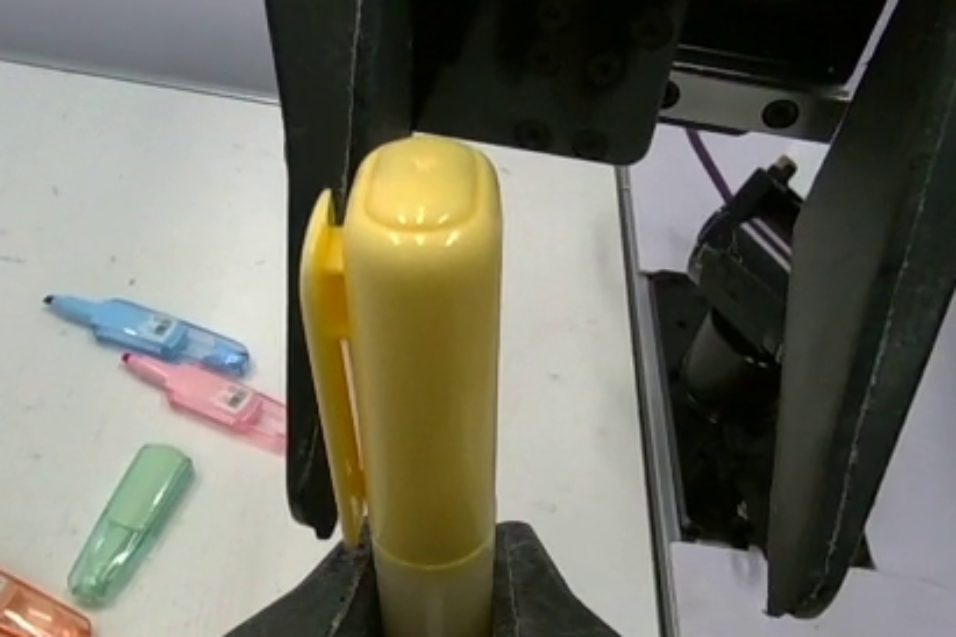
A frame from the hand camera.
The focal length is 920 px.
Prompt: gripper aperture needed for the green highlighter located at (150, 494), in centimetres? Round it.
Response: 3

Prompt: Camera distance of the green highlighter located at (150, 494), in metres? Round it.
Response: 0.43

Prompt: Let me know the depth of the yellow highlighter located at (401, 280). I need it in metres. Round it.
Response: 0.08

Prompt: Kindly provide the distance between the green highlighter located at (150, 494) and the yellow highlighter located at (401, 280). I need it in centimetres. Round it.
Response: 39

